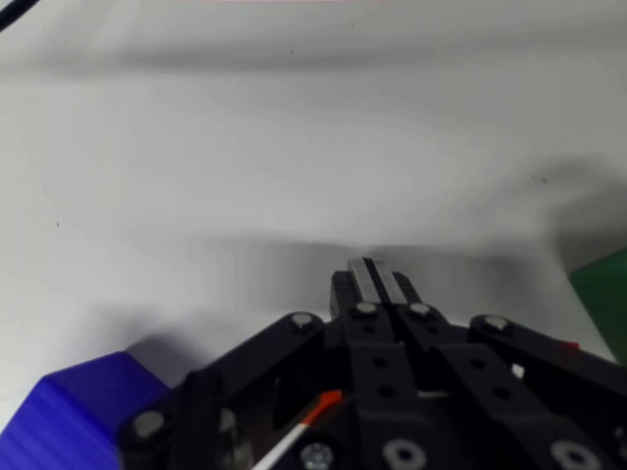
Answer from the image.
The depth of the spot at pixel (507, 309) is 0.17 m.
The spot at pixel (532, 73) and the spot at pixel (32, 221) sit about 0.22 m from each other.
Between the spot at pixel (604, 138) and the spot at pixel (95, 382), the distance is 0.20 m.
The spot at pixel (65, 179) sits 0.19 m from the camera.
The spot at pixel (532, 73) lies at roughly 0.18 m from the camera.
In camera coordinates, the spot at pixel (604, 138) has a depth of 0.17 m.
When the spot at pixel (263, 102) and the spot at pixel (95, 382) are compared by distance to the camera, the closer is the spot at pixel (95, 382).
